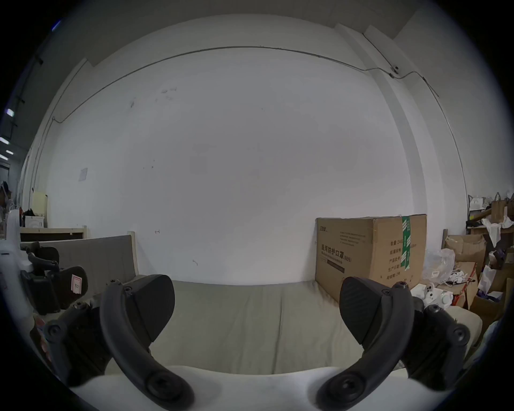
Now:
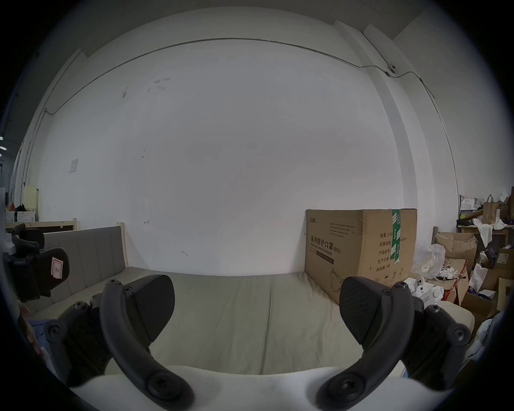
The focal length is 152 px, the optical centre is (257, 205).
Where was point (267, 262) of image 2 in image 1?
[277, 271]
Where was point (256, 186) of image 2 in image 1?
[265, 196]
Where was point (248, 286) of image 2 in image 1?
[258, 296]
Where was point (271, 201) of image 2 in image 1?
[281, 210]
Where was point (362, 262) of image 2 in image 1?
[373, 270]
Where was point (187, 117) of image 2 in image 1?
[195, 127]
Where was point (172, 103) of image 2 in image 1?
[180, 113]
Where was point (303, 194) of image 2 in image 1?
[313, 202]
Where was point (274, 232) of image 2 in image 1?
[284, 241]
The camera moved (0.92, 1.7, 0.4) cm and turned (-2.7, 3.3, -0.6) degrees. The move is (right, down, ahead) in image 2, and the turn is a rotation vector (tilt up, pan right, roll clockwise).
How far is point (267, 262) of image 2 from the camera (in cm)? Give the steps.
In image 1: (277, 271)
Lens distortion: small
With the camera's turn undone = (277, 271) rotated by (2.7, -3.3, 0.6) degrees = (267, 262)
Disparity in x = 267 - 267 = 0 px, too small to triangulate
Depth: about 108.5 cm
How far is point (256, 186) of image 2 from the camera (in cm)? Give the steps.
In image 1: (265, 196)
Lens distortion: small
With the camera's turn undone = (265, 196) rotated by (2.7, -3.3, 0.6) degrees = (256, 189)
Disparity in y = 189 - 186 = 3 px, too small to triangulate
Depth: about 109.5 cm
